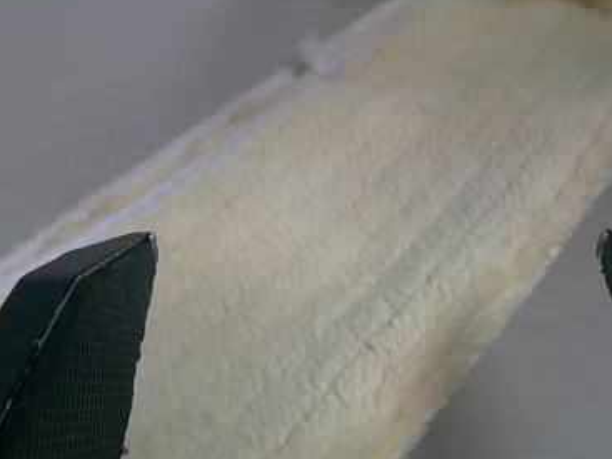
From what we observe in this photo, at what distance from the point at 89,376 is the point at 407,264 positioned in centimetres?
9.9

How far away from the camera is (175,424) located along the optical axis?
0.440ft

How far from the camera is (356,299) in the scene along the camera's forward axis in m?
0.155

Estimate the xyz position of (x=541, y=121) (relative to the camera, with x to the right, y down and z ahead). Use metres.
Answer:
(0.074, -0.034, 0.203)

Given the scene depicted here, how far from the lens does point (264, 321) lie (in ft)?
0.497

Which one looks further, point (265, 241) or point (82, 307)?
point (265, 241)

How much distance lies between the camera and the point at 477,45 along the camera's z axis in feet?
0.781

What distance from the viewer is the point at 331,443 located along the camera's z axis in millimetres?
133

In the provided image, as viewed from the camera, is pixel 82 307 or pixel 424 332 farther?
pixel 424 332

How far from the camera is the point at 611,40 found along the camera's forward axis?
238mm

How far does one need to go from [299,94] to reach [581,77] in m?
0.097

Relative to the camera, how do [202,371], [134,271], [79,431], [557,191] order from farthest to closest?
[557,191] → [202,371] → [134,271] → [79,431]

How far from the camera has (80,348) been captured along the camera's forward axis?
0.075 meters

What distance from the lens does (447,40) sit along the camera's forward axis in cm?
24.3

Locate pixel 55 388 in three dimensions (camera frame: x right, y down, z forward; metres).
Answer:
(-0.026, 0.016, 0.069)

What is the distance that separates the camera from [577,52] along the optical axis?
232 mm

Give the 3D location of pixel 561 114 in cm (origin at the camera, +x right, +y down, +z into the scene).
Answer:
(8.1, -3.7, 20.7)

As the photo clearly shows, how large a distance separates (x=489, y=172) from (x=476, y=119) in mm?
26

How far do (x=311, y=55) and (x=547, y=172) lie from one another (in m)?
0.102

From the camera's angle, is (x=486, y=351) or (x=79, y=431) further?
(x=486, y=351)

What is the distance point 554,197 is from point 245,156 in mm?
92

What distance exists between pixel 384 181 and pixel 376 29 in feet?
0.319

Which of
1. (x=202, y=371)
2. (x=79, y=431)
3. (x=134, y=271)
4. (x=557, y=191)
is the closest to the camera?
(x=79, y=431)
